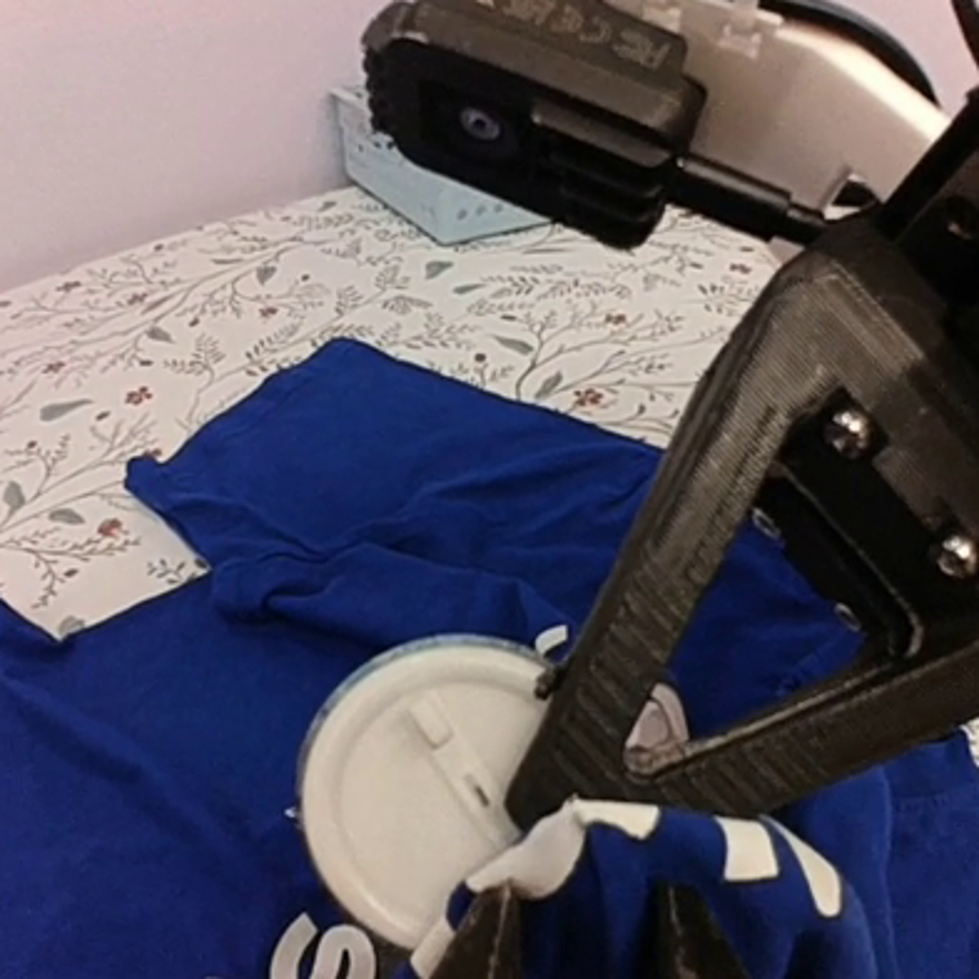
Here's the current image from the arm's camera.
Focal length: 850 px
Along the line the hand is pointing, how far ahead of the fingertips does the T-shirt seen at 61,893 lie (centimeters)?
6.7 cm

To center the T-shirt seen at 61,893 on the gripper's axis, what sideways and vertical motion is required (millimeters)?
158 mm left / 109 mm down

